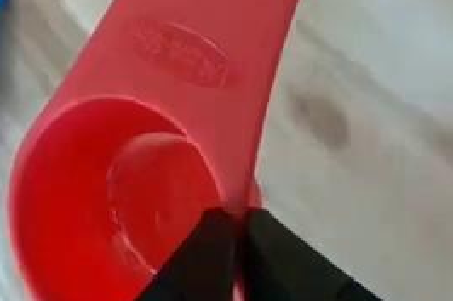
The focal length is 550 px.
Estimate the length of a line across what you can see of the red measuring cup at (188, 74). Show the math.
True size ~ 3.7 cm
Opposite edges: (103, 21), (263, 121)
Size in pixels = sqrt((263 - 103)**2 + (121 - 21)**2) = 189 px
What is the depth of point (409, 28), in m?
0.258
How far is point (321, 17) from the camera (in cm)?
28.2
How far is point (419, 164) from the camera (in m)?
0.250
